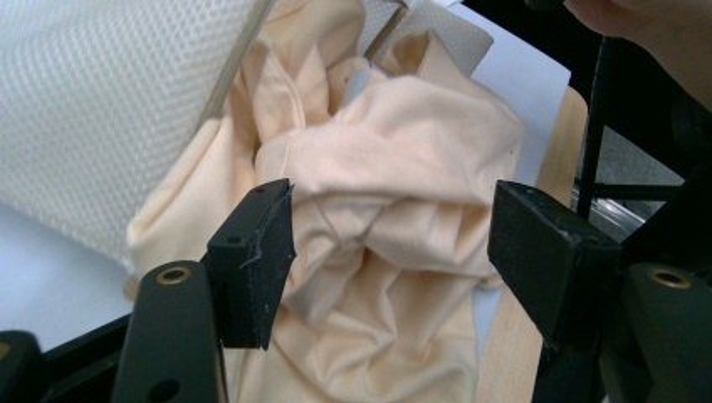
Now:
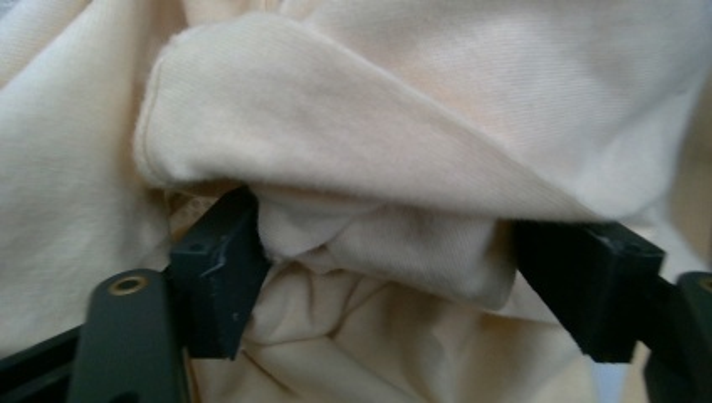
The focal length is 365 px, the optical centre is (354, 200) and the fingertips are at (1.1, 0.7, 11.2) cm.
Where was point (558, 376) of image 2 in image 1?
[456, 313]
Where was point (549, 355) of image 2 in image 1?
[451, 296]
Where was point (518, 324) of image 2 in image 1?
[438, 275]
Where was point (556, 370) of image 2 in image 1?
[454, 307]
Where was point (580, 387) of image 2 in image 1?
[467, 322]
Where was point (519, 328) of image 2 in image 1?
[438, 277]
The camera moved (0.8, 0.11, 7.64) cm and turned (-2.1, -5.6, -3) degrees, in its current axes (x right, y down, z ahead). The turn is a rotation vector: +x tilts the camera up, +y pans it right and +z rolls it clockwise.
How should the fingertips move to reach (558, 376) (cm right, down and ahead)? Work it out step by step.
Same point in image 1: (456, 313)
Lens distortion: small
Corrected for the turn = (456, 313) rotated by (2.1, 5.6, 3) degrees = (488, 308)
Parallax in x = 488 − 558 = -70 px
Pixels from centre = 488 − 354 = 134 px
Depth = (focal length × move right − pixels from centre × move ahead) ÷ parallax = (365 × 0.8 − 134 × 7.64) ÷ (-70) = (292 − 1023.76) ÷ (-70) = -731.76 ÷ (-70) = 10.5 cm
Right of the camera = (x − centre x) × depth ÷ focal length = (558 − 354) × 10.5 ÷ 365 = 5.9 cm
Down from the camera = (y − centre y) × depth ÷ focal length = (376 − 200) × 10.5 ÷ 365 = 5.1 cm
Offset = (right, down, depth) − fingertips = (5.9, 5.1, 10.5) − (1.1, 0.7, 11.2) = (4.8, 4.4, -0.7) cm
Would closing now pinch that exact spot? no
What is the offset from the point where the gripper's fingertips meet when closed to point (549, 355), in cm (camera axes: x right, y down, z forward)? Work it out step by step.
Same point in image 1: (451, 296)
Lens distortion: small
Corrected for the turn = (451, 296) rotated by (2.1, 5.6, 3) degrees = (484, 291)
Parallax in x = 484 − 549 = -65 px
Pixels from centre = 484 − 354 = 130 px
Depth = (focal length × move right − pixels from centre × move ahead) ÷ parallax = (365 × 0.8 − 130 × 7.64) ÷ (-65) = (292 − 993.2) ÷ (-65) = -701.2 ÷ (-65) = 10.8 cm
Right of the camera = (x − centre x) × depth ÷ focal length = (549 − 354) × 10.8 ÷ 365 = 5.8 cm
Down from the camera = (y − centre y) × depth ÷ focal length = (355 − 200) × 10.8 ÷ 365 = 4.6 cm
Offset = (right, down, depth) − fingertips = (5.8, 4.6, 10.8) − (1.1, 0.7, 11.2) = (4.7, 3.9, -0.4) cm
Would closing now pinch that exact spot? no
